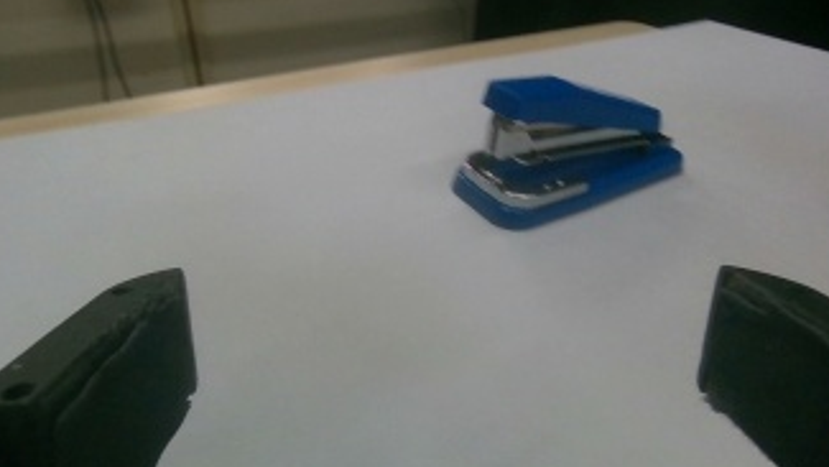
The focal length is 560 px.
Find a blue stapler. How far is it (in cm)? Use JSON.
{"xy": [577, 149], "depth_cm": 28.5}
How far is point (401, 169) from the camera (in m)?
0.316
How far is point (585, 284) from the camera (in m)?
0.237
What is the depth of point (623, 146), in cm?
30.0
